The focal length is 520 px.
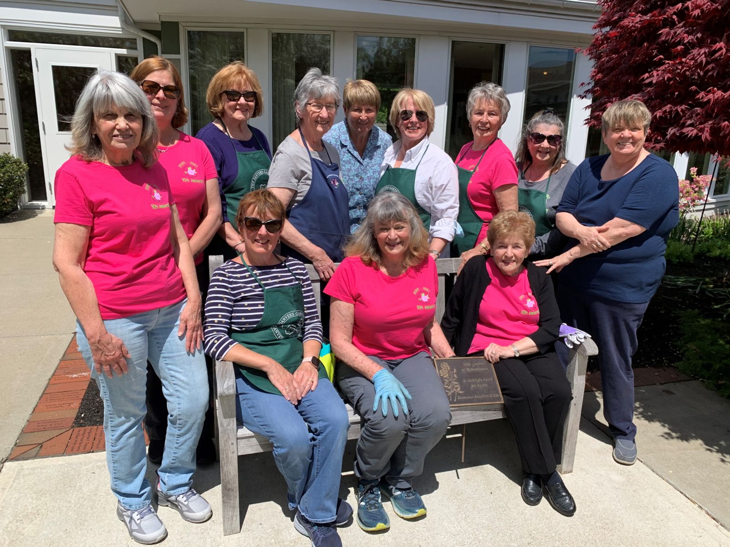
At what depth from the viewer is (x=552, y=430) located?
9.18 ft

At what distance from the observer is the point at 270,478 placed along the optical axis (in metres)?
2.85

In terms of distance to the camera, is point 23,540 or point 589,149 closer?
point 23,540

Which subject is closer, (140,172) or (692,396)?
(140,172)

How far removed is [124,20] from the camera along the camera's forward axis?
8.02 meters

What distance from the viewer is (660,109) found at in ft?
12.4

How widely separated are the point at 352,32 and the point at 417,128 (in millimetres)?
5508

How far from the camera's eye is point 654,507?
8.81 ft

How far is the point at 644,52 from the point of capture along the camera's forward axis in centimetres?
387

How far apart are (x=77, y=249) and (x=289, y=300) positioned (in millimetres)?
976

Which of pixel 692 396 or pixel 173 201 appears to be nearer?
pixel 173 201

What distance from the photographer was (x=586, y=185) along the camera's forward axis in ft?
10.3

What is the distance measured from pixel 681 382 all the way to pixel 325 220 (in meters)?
3.13

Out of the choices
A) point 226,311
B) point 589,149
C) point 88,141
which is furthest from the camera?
point 589,149

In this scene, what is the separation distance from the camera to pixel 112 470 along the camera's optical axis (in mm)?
2355

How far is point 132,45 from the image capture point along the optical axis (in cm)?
909

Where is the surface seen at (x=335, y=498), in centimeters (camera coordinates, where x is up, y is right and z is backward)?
(-105, -14, -241)

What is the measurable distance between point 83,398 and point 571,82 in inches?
354

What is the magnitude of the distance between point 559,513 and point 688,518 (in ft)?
2.11

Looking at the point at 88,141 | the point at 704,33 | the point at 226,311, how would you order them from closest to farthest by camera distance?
the point at 88,141
the point at 226,311
the point at 704,33

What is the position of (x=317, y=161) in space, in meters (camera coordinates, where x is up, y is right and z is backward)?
(0.65, -0.27, -2.98)

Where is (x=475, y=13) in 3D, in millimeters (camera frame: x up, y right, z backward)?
(3933, 1665, -7805)

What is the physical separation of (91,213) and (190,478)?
4.55 feet
